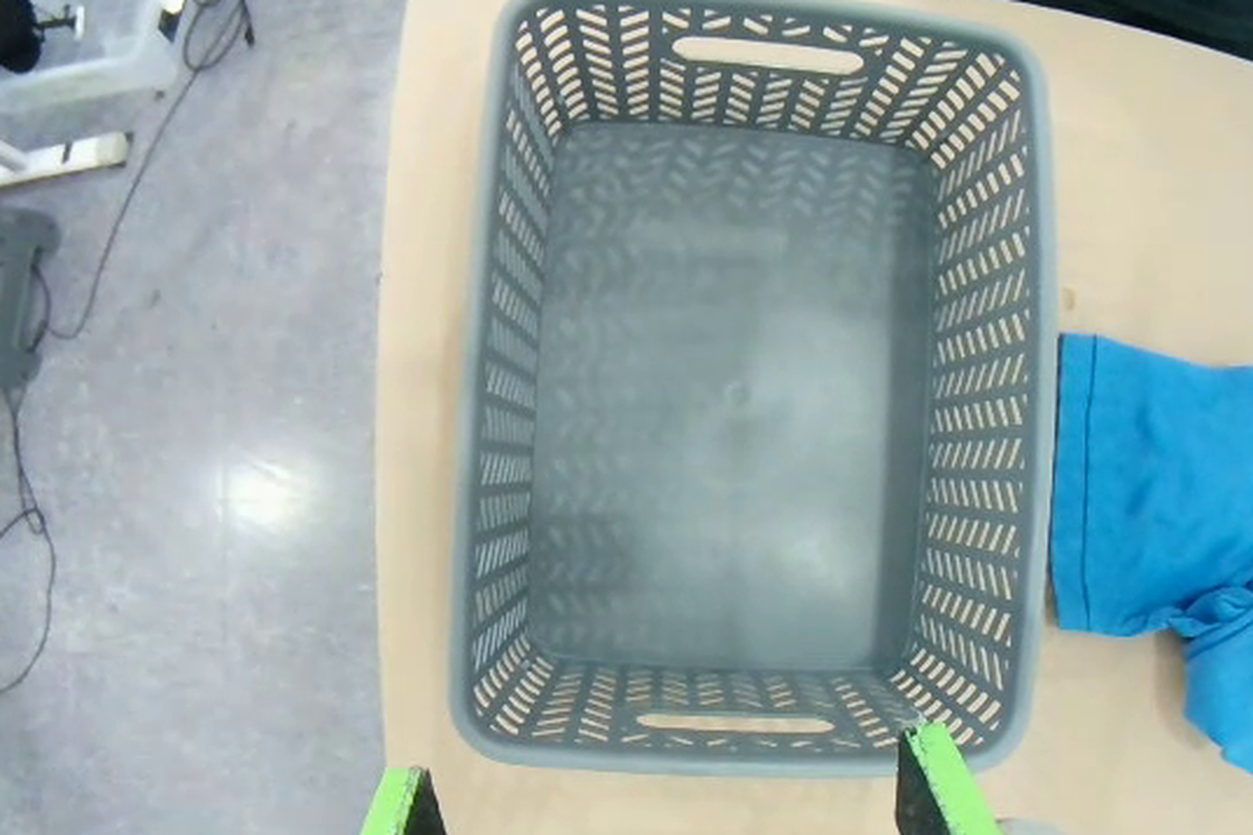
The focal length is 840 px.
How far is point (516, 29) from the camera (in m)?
0.292
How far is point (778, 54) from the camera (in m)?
0.342
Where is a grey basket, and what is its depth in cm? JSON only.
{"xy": [761, 407], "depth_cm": 42.0}
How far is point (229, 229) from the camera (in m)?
1.247
